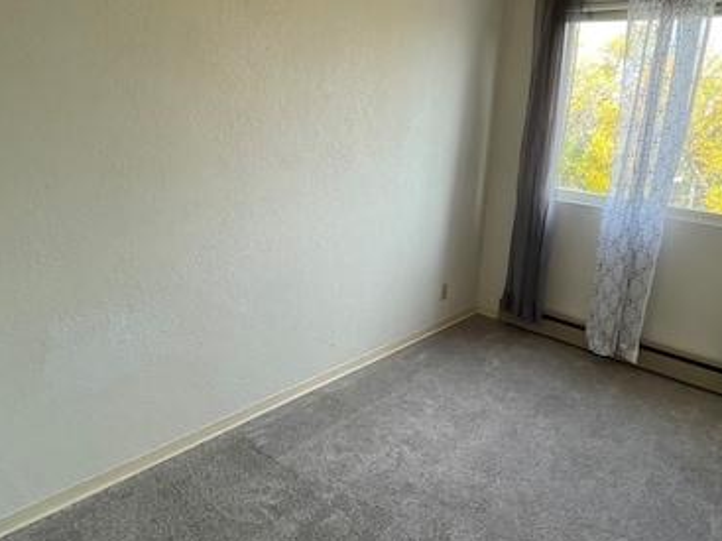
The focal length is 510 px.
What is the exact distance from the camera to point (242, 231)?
220cm

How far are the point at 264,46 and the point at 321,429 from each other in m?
1.63

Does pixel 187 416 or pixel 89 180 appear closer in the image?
pixel 89 180

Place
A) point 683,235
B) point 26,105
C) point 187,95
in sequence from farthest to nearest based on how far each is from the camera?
point 683,235, point 187,95, point 26,105

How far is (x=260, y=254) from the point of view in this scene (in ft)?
7.51

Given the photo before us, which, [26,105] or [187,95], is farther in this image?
[187,95]

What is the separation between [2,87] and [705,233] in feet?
10.1

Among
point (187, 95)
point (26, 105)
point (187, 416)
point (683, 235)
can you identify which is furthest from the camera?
point (683, 235)

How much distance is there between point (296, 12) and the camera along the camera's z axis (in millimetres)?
2083

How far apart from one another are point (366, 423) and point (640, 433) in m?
1.28

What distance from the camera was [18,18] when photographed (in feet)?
4.96

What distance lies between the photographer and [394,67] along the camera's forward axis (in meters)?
2.55

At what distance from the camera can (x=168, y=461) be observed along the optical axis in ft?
7.12

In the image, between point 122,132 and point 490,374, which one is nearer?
point 122,132

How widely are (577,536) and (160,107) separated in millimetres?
2070

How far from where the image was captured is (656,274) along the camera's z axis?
9.13 ft

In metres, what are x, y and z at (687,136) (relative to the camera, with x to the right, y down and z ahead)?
(1.77, -0.72, 2.53)

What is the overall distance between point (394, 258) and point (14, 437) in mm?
1810

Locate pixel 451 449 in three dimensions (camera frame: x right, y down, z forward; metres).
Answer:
(0.40, 0.76, 2.22)

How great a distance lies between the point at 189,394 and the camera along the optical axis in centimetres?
223

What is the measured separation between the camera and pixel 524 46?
310 centimetres

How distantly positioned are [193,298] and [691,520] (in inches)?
81.0

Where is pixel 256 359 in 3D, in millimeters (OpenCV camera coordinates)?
(-446, 386, 2420)
